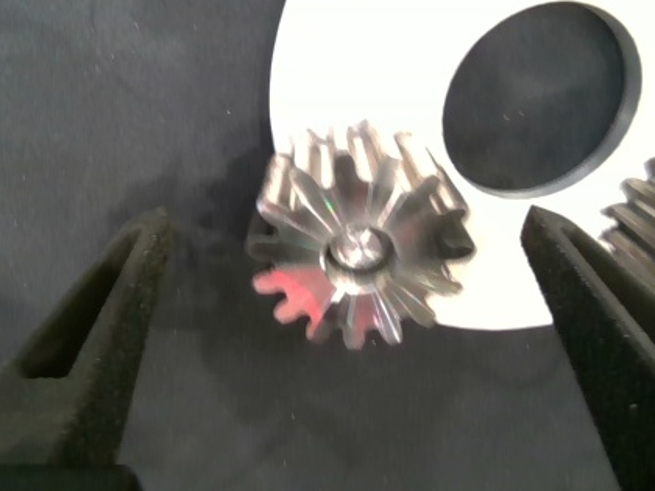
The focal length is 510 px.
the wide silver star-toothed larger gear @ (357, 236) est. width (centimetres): 4.2
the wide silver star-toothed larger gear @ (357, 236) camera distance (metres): 0.108
